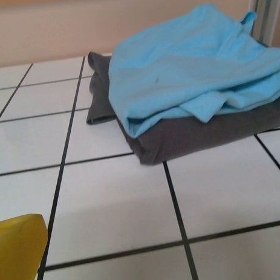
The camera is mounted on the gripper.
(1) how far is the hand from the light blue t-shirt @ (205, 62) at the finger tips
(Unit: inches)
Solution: ~9.1 in
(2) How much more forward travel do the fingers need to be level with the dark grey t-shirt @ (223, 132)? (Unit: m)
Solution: ~0.136 m
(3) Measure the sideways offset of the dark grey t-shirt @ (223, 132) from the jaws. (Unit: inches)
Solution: 2.4 in right
